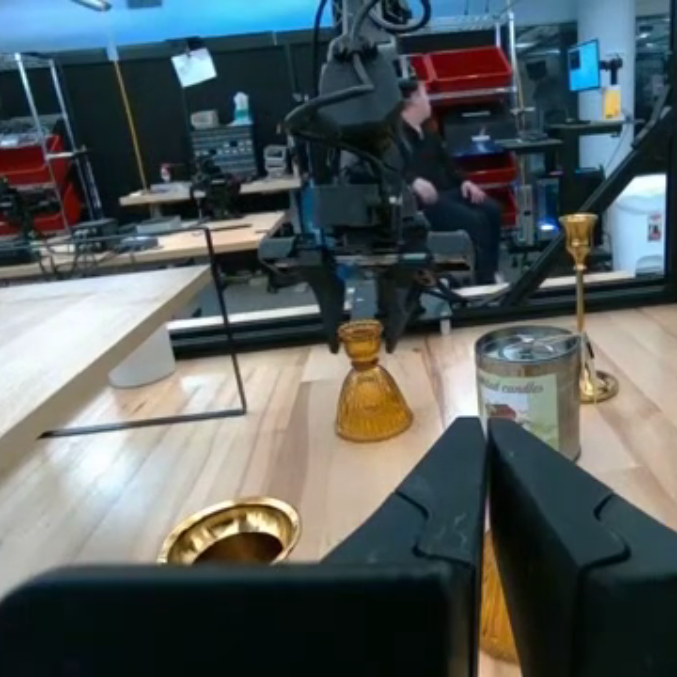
How far left or right should I steer the arm to line up with the brass holder at x=373, y=407, in millimeters? Digits only. Use signs: + is right. -59
Tell me the along-axis distance from the gripper's tips to the brass holder at x=373, y=407. [millimeters] Digits only. 366
